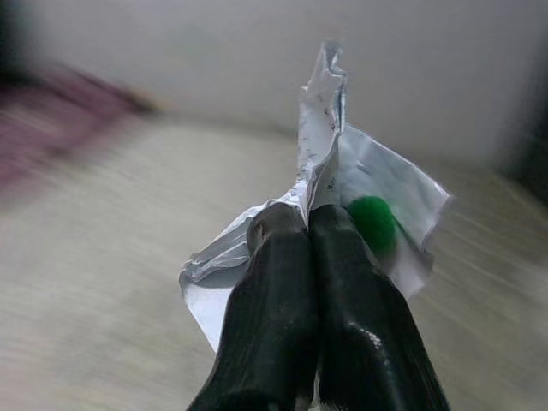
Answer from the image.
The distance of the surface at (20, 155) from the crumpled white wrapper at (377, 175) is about 109 cm.
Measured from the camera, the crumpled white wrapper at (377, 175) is 12 cm away.
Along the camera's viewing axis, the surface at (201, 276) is 11 cm out.
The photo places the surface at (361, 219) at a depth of 11 cm.
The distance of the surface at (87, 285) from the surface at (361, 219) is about 60 cm.
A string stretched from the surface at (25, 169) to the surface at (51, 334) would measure 56 cm.
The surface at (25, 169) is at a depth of 88 cm.
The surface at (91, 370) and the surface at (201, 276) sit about 44 cm from each other.
